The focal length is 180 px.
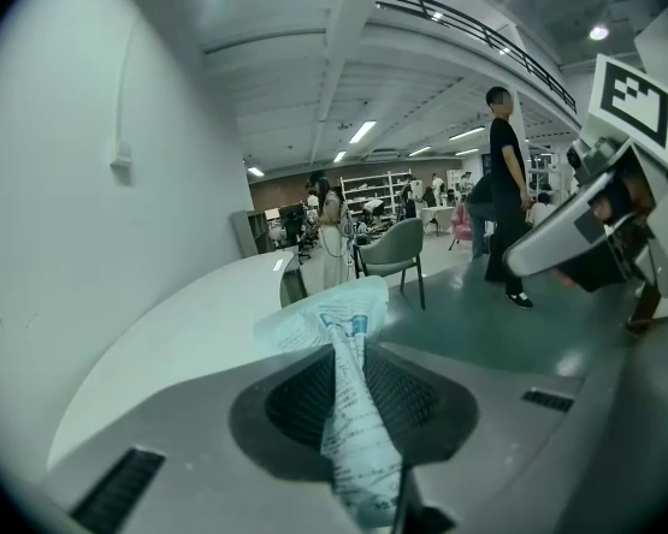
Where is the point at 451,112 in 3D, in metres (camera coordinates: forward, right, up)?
(2.597, 2.435, 3.255)

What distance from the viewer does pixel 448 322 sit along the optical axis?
3.842 feet

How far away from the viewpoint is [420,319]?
1293 mm

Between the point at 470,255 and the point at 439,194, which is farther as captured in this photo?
the point at 439,194

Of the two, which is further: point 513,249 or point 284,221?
point 284,221

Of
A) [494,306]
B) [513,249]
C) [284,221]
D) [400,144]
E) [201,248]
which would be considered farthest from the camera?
[400,144]

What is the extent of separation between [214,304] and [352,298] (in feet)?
1.690

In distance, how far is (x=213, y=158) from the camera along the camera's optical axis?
119.7cm

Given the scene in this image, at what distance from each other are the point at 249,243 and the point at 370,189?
3855 millimetres

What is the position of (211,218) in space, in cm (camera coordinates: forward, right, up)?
(112.0, -85.8, 32.7)

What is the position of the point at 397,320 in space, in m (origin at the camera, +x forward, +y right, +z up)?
(1.348, 0.494, -0.426)

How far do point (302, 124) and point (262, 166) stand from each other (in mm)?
2116

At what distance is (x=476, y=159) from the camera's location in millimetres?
3862

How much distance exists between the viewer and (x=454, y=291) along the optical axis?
150.9cm

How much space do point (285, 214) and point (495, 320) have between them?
12.564 ft

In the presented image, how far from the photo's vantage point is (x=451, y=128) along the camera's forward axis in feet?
11.147

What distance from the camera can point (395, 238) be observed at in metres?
1.026

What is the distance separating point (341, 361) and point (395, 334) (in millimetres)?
1258

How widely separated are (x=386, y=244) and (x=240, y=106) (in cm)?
272.7

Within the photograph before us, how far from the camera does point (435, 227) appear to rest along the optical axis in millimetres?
4246

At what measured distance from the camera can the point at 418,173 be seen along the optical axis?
4284mm

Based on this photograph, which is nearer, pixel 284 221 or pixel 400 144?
pixel 284 221

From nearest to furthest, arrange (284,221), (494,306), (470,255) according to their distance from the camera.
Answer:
(494,306) < (470,255) < (284,221)
